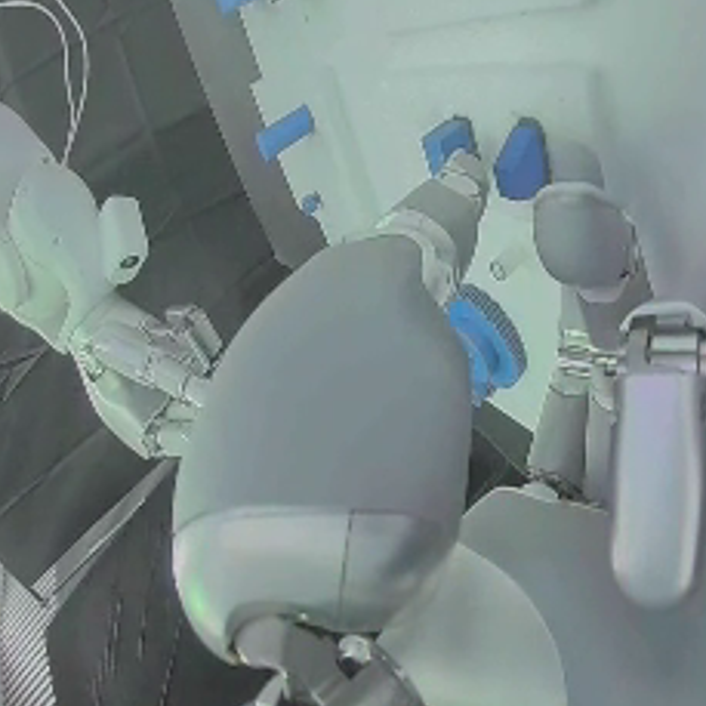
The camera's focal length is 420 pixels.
Q1. need distance the spot at pixel (544, 38) to the spot at pixel (423, 121)
Give it in mm.
A1. 80 millimeters.

Q2. Does the spot at pixel (294, 152) fall at a range of less than 200 millimeters from the camera?
A2. No.

Q3. I need to know: is the spot at pixel (615, 177) nearer the camera than the spot at pixel (516, 356) is?
A3. Yes.

Q4. Please give distance of the spot at pixel (701, 272) from the spot at pixel (294, 152). Give it in mm.
A4. 309 millimeters.

Q5. The spot at pixel (423, 121) — depth in mm?
A5. 178 millimeters.

